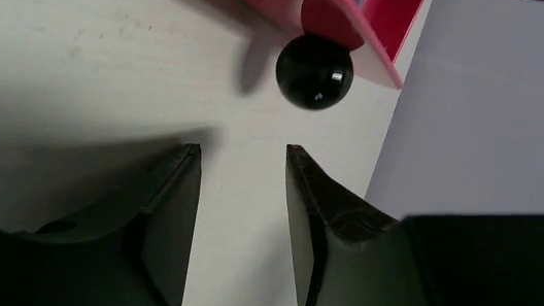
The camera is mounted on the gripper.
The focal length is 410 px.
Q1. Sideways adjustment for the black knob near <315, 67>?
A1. Right: 27 mm

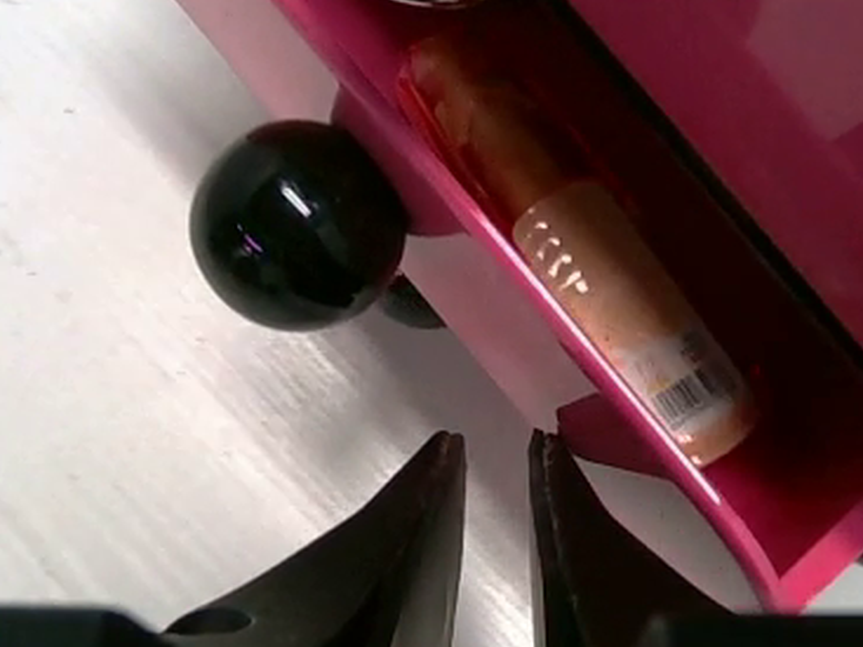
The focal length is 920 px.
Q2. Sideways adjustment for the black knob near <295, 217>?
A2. Left: 26 mm

